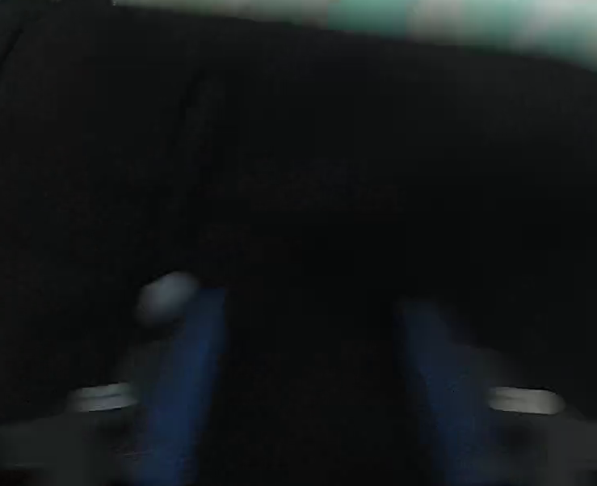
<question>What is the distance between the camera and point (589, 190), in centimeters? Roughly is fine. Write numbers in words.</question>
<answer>twelve centimetres</answer>
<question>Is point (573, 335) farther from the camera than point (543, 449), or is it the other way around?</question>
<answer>point (573, 335)</answer>
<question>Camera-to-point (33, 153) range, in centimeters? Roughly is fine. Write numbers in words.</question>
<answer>twelve centimetres</answer>
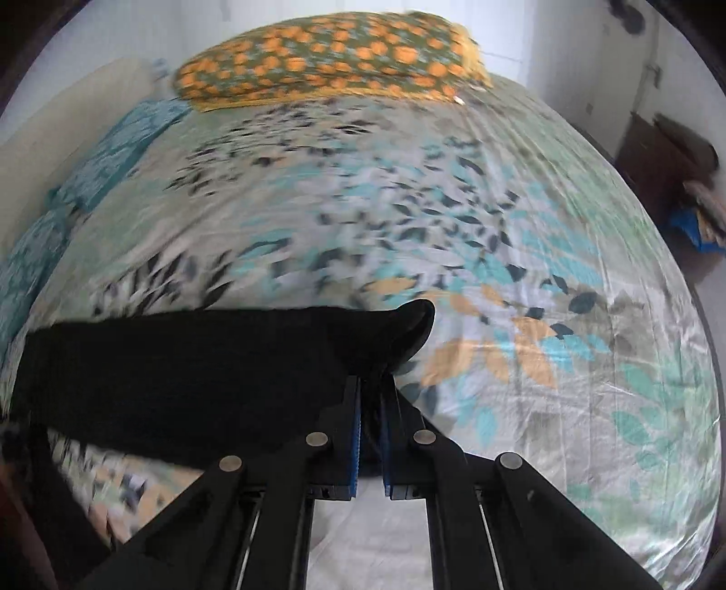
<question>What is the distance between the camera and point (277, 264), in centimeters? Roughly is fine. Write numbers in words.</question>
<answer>twenty-nine centimetres</answer>
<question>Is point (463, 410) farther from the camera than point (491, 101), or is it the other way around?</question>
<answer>point (491, 101)</answer>
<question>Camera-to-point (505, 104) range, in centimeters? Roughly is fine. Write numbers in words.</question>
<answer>fifty-six centimetres</answer>
